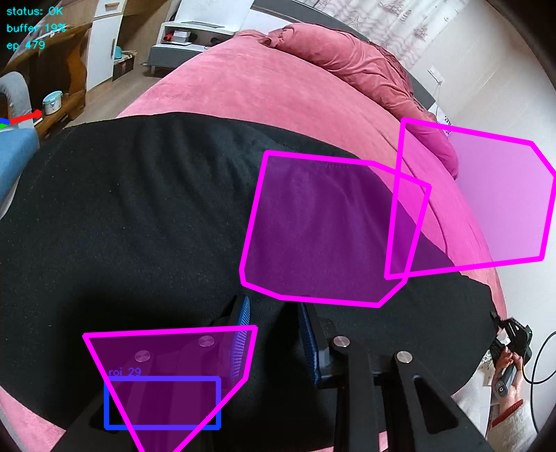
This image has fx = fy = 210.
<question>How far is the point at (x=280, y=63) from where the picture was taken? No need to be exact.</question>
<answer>47 centimetres</answer>
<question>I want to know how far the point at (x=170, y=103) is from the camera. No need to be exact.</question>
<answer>20 centimetres</answer>
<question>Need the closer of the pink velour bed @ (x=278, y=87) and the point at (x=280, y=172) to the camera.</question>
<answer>the point at (x=280, y=172)</answer>
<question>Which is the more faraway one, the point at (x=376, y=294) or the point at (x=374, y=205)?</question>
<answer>the point at (x=374, y=205)</answer>
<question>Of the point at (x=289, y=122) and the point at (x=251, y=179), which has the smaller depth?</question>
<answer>the point at (x=251, y=179)</answer>
